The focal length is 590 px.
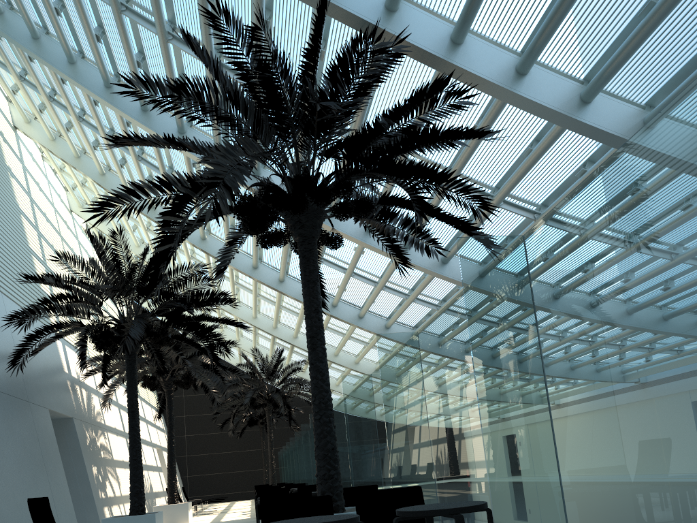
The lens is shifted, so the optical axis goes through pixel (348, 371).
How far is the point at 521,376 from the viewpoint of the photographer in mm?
4092

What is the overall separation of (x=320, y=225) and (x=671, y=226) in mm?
5330

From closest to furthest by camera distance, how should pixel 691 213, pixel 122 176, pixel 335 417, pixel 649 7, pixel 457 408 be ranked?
pixel 691 213 < pixel 457 408 < pixel 649 7 < pixel 335 417 < pixel 122 176

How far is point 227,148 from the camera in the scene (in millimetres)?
6000

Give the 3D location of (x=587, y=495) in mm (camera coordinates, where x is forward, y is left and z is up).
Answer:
(3689, -1487, -767)

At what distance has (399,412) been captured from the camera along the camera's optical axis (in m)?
6.84

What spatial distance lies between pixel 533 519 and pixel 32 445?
11.3m

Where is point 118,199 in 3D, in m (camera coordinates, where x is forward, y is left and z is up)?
(7.33, 2.84, 2.13)

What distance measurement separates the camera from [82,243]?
83.8ft

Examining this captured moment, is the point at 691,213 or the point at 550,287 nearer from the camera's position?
the point at 691,213

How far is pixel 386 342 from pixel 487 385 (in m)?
3.00

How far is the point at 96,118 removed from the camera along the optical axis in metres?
15.4

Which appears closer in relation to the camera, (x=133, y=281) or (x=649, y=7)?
(x=649, y=7)

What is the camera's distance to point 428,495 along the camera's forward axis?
6719 mm

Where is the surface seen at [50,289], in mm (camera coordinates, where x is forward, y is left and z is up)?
(17544, 8804, 2450)

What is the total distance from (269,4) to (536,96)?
440 centimetres

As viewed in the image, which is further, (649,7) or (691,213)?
(649,7)

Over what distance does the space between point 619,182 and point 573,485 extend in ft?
6.14

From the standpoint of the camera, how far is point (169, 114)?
13620mm

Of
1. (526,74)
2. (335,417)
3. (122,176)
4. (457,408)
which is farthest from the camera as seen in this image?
(122,176)

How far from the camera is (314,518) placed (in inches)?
173

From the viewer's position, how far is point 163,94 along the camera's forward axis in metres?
6.86

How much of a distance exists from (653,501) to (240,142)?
17.0 ft
